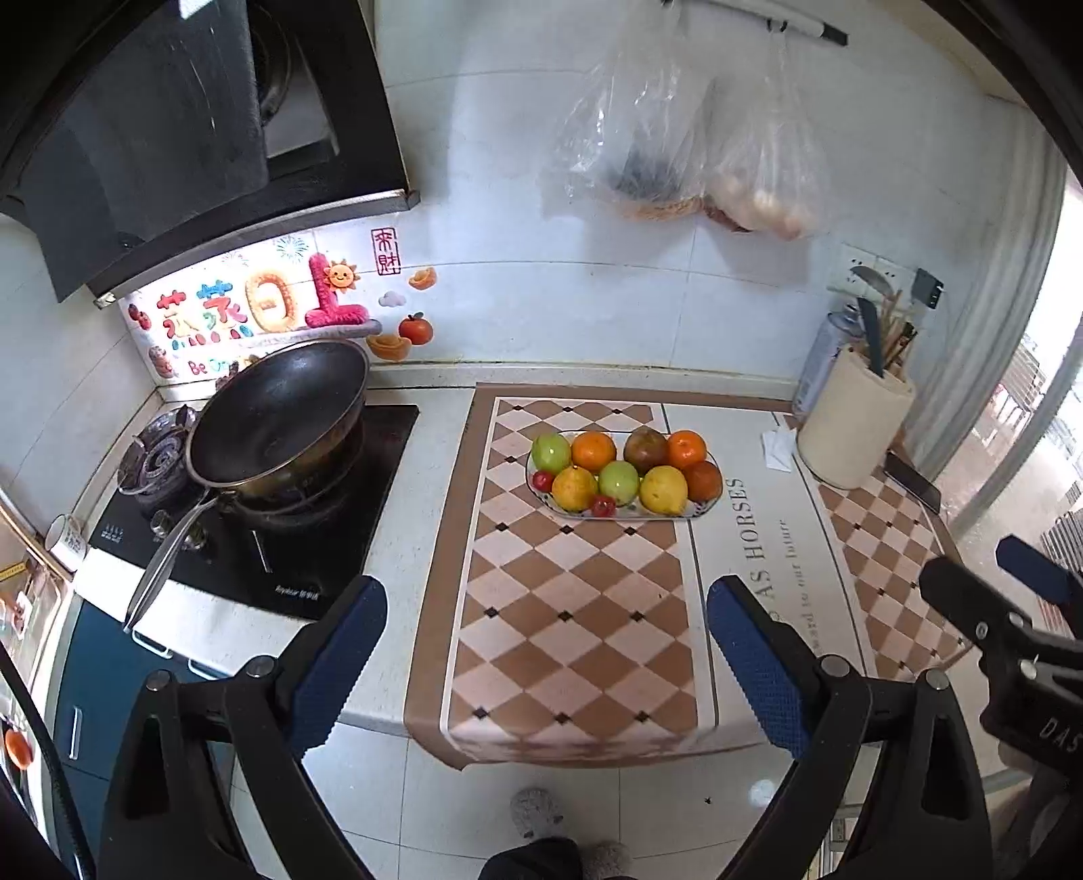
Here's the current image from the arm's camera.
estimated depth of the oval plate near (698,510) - 54 centimeters
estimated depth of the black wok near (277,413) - 58 centimeters
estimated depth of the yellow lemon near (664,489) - 51 centimeters
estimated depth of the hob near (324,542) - 51 centimeters
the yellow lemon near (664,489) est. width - 6 centimeters
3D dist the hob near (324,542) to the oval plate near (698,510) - 51 centimeters
